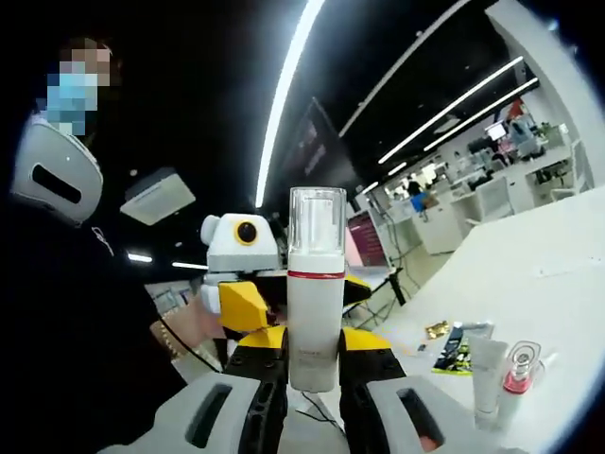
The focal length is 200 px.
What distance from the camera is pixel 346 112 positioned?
2928 millimetres

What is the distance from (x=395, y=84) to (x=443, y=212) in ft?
7.443

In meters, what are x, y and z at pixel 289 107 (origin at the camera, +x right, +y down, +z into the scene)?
(-0.358, -1.820, 2.392)

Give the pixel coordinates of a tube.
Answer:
[487, 364]

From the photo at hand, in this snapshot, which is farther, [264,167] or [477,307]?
[264,167]

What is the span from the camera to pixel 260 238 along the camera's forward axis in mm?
209

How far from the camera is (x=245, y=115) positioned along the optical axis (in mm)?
2087

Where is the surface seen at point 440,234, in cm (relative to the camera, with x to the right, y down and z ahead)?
(181.4, -2.6, 250.0)

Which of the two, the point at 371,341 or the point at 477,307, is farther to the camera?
the point at 477,307

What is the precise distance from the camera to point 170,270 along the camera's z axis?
470.5 centimetres

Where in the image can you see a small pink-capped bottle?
[515,374]

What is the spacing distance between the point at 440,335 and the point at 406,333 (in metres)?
0.118

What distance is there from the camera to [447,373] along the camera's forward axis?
26.3 cm

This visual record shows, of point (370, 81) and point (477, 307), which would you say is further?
point (370, 81)

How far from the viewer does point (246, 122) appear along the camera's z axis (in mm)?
2210

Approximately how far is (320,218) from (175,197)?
117.08 inches

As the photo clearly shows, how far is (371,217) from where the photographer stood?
687 mm

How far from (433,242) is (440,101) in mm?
3309

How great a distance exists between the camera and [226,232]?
19.1 centimetres
